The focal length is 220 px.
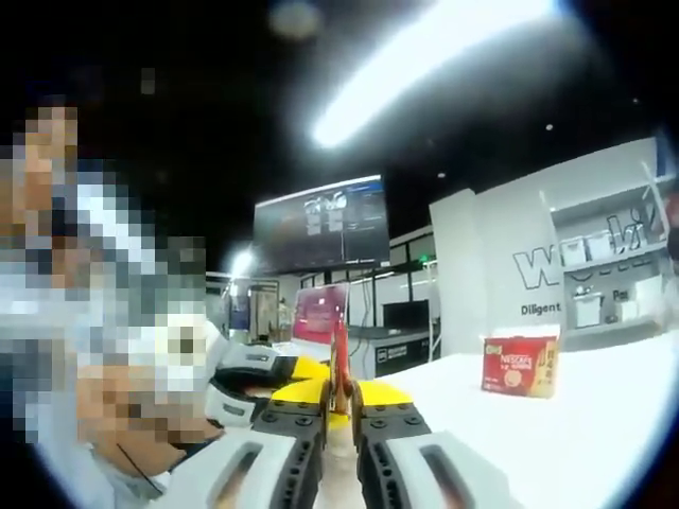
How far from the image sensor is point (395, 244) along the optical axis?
4.497 metres

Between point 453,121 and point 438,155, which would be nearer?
point 453,121

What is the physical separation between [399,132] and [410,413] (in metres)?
2.403

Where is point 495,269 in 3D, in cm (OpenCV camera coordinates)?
(196.0, -6.2, 236.2)

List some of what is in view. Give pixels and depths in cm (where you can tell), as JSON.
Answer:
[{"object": "white table", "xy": [595, 425]}, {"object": "pouch", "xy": [340, 356]}, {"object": "large screen", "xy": [321, 223], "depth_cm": 84.6}, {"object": "red Nescafe box", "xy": [517, 365], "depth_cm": 43.5}]

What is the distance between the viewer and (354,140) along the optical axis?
2019 millimetres

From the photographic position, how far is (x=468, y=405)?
1.476 ft

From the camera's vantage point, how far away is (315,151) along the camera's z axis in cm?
217.0

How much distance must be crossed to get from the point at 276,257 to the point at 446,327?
8.283ft

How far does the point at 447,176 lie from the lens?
244.7 centimetres

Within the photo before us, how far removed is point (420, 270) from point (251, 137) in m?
3.403

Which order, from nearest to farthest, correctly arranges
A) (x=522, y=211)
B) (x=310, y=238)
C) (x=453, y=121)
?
(x=310, y=238) → (x=453, y=121) → (x=522, y=211)

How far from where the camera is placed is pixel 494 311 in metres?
2.324

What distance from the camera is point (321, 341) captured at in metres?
0.803

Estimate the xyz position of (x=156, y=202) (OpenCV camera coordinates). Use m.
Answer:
(-2.944, -1.163, 2.545)

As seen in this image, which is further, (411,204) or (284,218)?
(411,204)

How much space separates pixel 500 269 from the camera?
2311 millimetres

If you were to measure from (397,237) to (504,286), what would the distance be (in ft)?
7.897
